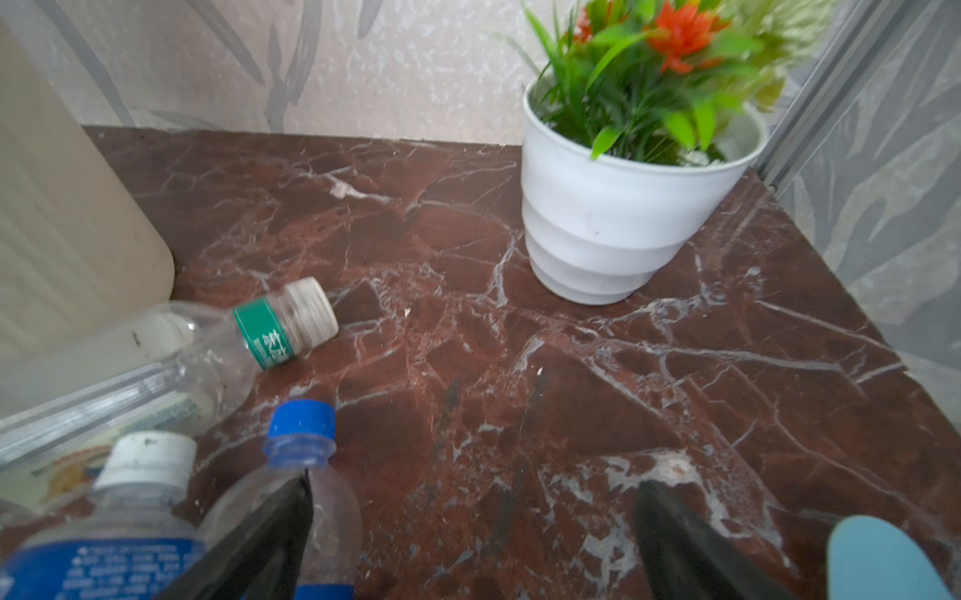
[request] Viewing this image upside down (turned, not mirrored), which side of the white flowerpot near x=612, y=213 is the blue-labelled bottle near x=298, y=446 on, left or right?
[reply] right
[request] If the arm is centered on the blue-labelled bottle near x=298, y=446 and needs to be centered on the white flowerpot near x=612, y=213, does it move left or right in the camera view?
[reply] right
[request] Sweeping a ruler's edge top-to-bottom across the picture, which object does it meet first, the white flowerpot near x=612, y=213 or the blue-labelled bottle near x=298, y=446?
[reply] the white flowerpot
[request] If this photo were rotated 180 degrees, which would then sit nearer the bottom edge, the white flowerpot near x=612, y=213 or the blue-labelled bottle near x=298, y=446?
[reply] the white flowerpot
